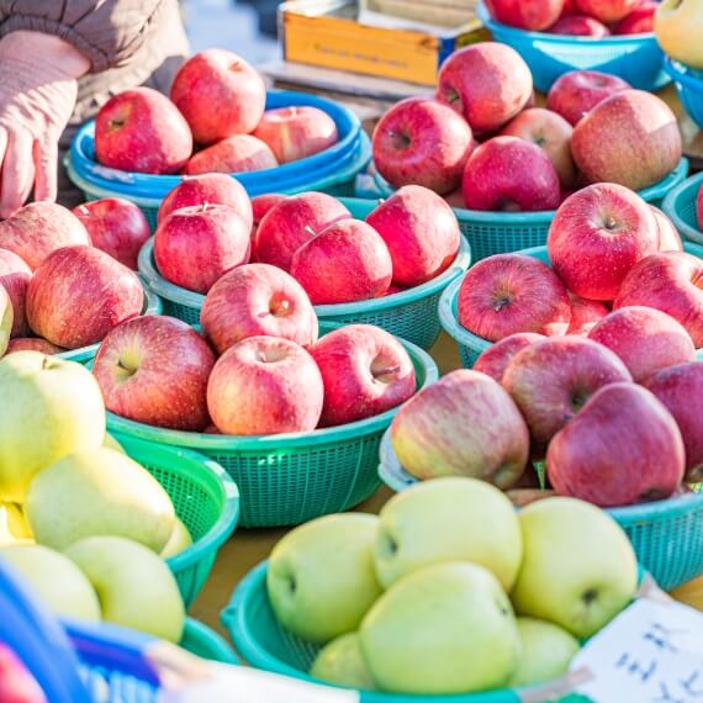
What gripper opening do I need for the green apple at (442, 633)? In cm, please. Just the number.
8.3

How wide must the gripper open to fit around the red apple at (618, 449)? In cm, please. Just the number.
8.5

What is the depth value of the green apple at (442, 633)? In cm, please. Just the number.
98.7

